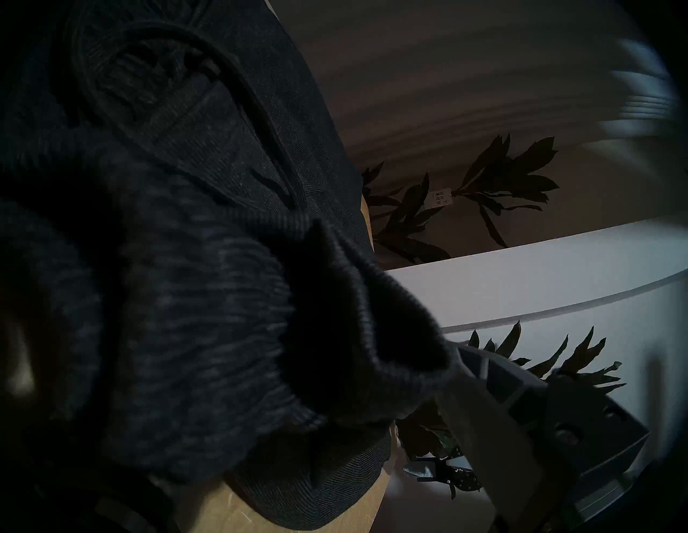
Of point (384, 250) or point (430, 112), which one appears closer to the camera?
point (430, 112)

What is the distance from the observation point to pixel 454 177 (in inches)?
45.15

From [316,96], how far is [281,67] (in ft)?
0.259

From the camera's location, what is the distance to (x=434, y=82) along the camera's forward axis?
0.879 meters

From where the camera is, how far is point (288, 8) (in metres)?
0.607

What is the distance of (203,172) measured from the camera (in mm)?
88

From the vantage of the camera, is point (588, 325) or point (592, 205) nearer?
point (588, 325)

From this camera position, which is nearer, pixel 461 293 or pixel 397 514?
pixel 461 293

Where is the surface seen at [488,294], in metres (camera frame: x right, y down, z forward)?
(0.448, 0.089, 0.748)

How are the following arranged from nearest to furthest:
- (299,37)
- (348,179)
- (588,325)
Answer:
(348,179), (299,37), (588,325)

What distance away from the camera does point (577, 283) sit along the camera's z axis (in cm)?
67.1

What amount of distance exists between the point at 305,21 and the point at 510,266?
37.04 inches

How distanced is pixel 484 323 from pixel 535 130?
3.346 feet

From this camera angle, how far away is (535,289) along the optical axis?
0.709m

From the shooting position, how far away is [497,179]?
3.495 feet

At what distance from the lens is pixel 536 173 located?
3.419 feet

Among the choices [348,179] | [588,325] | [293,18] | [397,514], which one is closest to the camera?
[348,179]

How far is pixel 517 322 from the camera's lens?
3.534 feet

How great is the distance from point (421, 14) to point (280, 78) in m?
0.792

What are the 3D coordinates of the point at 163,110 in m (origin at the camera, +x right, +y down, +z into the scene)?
(-0.055, -0.049, 0.073)

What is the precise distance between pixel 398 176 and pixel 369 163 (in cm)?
20.0

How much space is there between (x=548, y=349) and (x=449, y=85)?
1.168 m

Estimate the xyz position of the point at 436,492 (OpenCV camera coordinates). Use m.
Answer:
(0.471, 1.081, 1.063)
